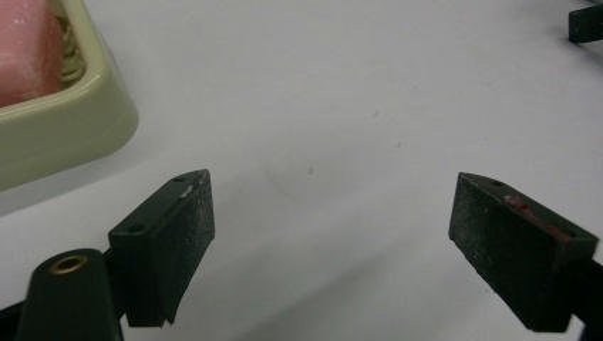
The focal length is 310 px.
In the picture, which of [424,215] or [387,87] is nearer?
[424,215]

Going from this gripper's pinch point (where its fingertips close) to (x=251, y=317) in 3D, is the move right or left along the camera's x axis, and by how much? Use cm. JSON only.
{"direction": "left", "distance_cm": 2.8}

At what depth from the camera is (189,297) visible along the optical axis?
0.366ft

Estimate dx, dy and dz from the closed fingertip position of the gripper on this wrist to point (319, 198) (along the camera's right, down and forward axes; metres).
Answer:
(-0.002, 0.006, 0.027)

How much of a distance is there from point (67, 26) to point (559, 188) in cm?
26.1

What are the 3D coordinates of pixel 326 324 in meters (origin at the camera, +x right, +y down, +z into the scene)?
(0.010, 0.057, 0.113)

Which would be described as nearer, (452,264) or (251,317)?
(251,317)

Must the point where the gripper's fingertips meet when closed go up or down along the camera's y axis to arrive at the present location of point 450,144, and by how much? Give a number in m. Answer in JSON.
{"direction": "up", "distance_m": 0.021}

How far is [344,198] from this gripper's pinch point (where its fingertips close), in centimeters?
3.1

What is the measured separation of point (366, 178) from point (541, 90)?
150mm

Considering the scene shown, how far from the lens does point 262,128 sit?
0.15 m

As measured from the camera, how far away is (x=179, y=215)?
0.07 meters

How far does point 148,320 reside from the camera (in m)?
0.07

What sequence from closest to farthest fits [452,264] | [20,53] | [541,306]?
[541,306] → [20,53] → [452,264]

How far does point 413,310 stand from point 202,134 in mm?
120

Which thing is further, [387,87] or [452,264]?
[387,87]

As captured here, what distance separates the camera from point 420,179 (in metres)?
0.15

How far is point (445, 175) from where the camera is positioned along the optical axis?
6.12 inches

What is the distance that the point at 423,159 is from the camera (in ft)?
0.52

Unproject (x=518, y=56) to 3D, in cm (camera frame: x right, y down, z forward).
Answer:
(15.5, -8.1, 21.7)

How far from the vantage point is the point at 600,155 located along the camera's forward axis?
0.583 ft

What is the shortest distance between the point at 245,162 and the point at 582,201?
17.4cm

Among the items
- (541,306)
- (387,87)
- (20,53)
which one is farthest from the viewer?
(387,87)

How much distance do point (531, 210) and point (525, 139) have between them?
0.444 feet

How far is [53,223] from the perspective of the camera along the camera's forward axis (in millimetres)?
119

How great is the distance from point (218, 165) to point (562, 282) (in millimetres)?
123

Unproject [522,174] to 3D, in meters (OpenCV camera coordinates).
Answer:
(0.119, 0.002, 0.163)
